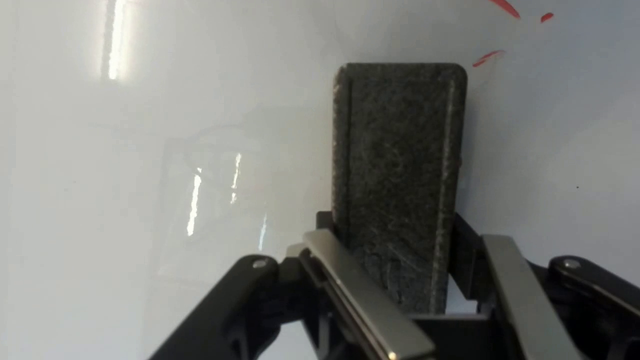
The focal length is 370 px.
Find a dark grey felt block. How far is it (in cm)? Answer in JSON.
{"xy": [398, 100], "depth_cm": 13.9}
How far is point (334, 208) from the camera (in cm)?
15.0
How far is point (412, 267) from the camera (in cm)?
15.3
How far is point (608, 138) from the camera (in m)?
0.177
